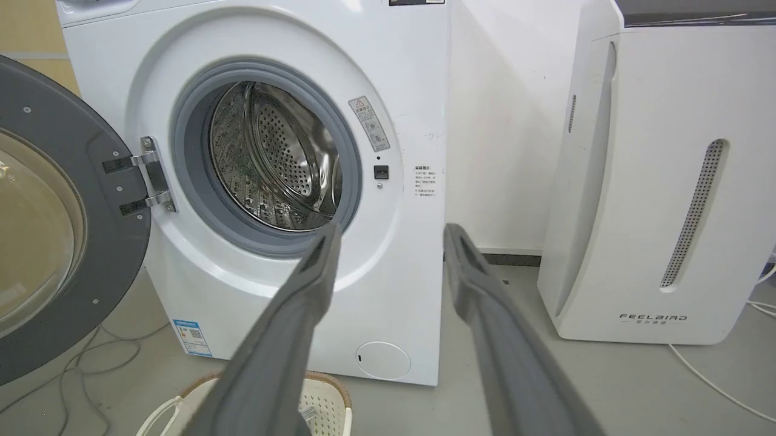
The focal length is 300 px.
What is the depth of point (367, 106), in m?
0.421
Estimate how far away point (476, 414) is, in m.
0.582
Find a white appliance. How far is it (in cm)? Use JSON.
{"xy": [270, 99], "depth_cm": 81.8}
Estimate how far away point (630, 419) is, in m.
0.545
